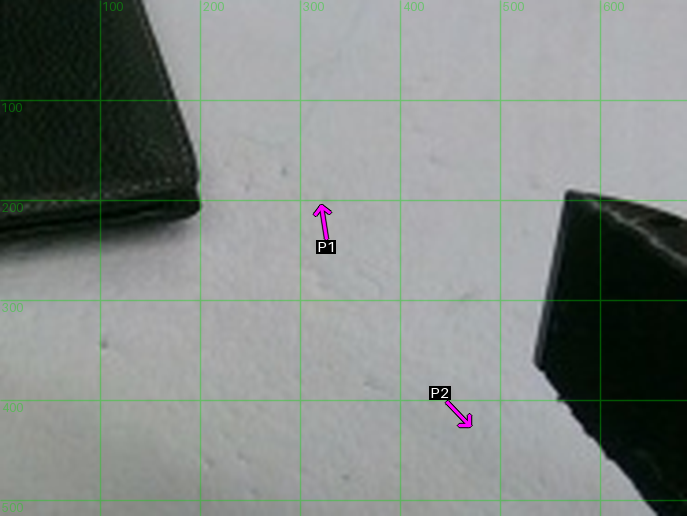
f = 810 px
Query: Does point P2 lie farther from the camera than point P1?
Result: no
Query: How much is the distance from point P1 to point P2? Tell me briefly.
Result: The Euclidean distance from point P1 to point P2 measures 6.0 cm.
